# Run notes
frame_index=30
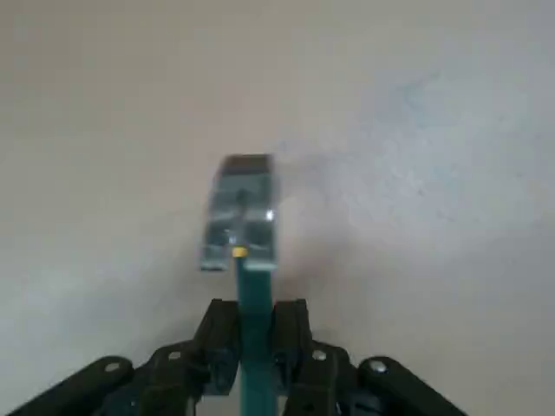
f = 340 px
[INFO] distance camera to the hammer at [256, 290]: 12 cm
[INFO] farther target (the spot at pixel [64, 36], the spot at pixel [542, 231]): The spot at pixel [64, 36]
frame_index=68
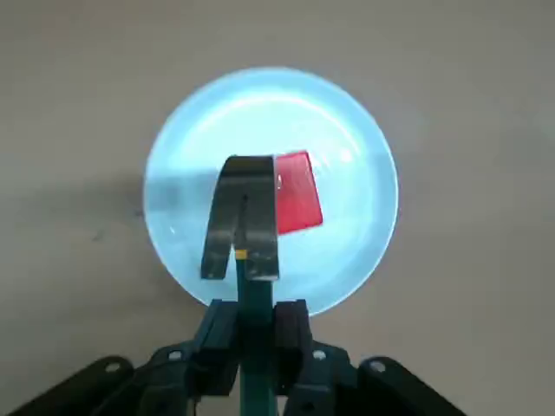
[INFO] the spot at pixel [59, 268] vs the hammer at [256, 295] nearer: The hammer at [256, 295]
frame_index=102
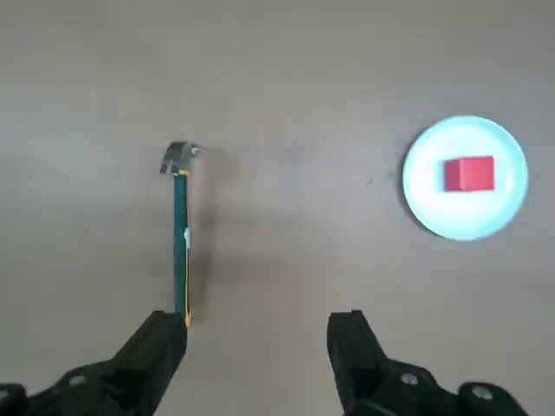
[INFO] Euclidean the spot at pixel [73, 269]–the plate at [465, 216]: 63 cm
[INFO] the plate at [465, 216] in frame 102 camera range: 52 cm
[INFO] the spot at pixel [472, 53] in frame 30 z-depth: 20 cm
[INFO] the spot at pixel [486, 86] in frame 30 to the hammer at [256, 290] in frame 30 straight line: 18 cm
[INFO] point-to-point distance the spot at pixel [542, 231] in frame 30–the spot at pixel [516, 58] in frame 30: 10 cm
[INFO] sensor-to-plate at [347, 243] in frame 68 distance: 27 cm
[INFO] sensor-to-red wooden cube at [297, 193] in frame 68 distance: 22 cm
